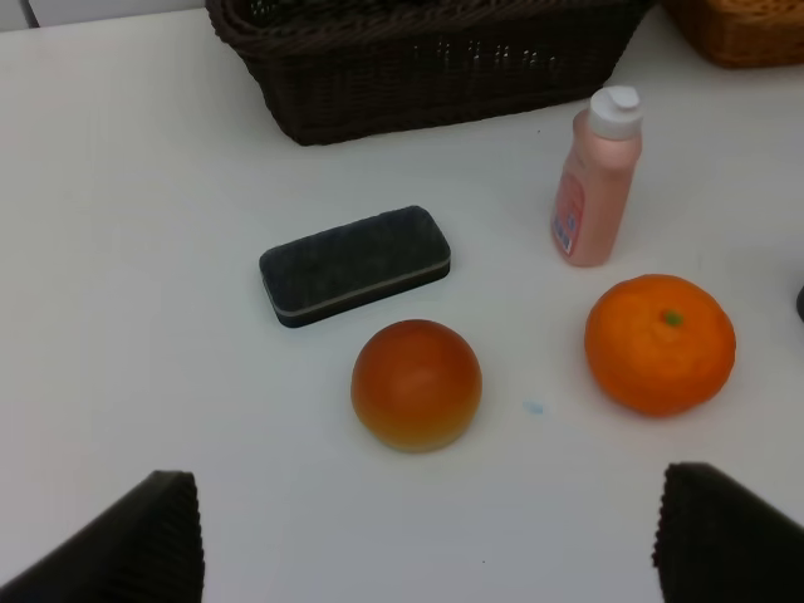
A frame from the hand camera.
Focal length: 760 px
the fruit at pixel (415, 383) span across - 60 mm
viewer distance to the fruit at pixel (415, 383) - 338 mm
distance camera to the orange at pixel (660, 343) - 351 mm
